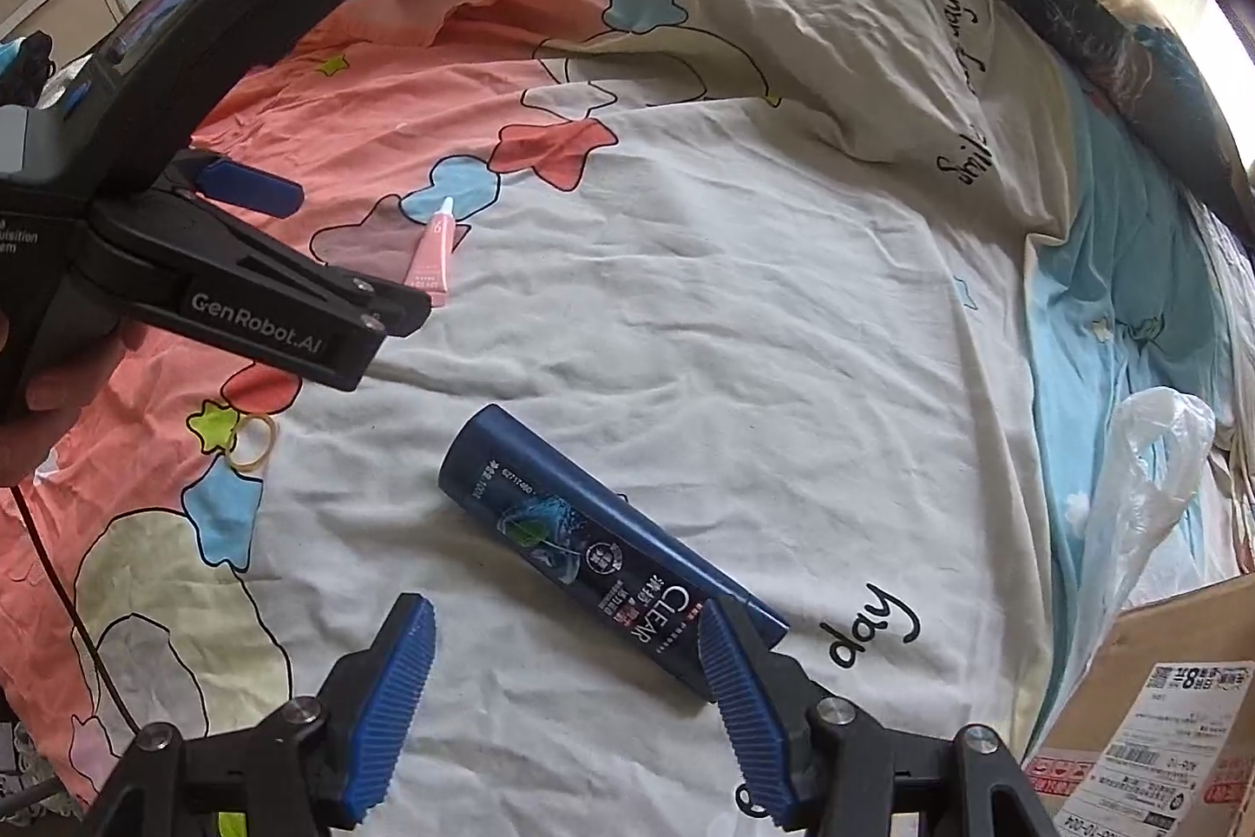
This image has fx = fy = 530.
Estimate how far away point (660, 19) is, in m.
0.28
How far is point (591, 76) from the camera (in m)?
0.32
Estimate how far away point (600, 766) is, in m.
0.18
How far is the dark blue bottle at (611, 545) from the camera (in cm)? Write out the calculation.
Actual size ≈ 3.8 cm
Edges: (573, 597), (638, 511)
Size in pixels = sqrt((638 - 573)^2 + (597 - 511)^2) = 108 px
Depth = focal length * actual size / size in pixels = 530 * 3.8 / 108 = 18.6 cm
